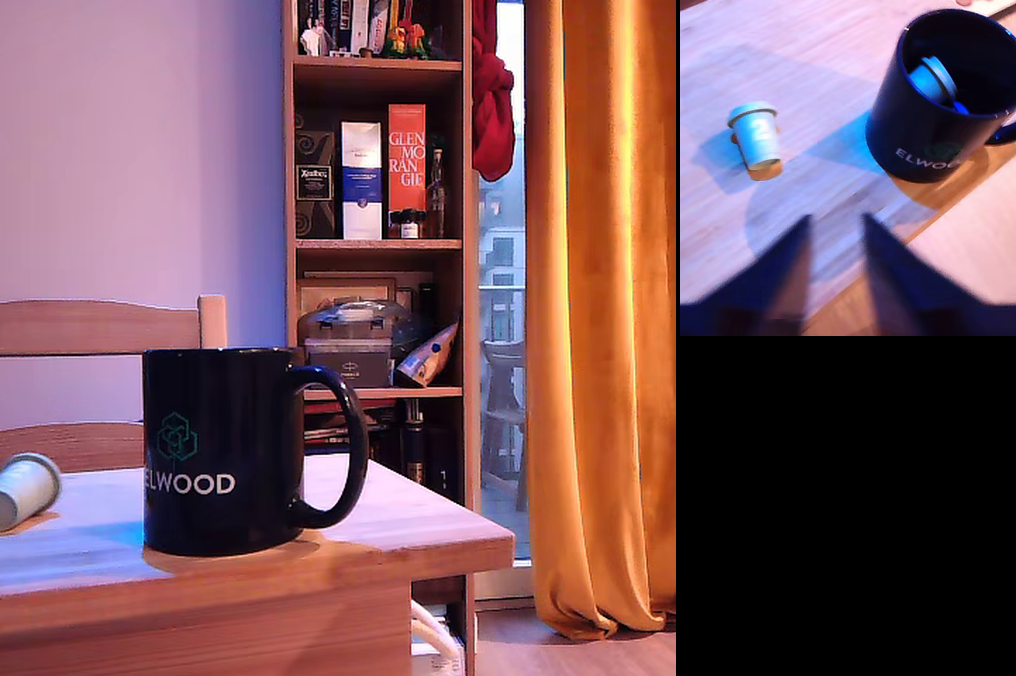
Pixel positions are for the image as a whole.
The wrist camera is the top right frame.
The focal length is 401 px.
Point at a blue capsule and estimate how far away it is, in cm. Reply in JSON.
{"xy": [935, 84], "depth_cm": 27.5}
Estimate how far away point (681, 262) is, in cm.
26.1
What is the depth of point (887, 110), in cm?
26.5
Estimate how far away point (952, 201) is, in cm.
30.0
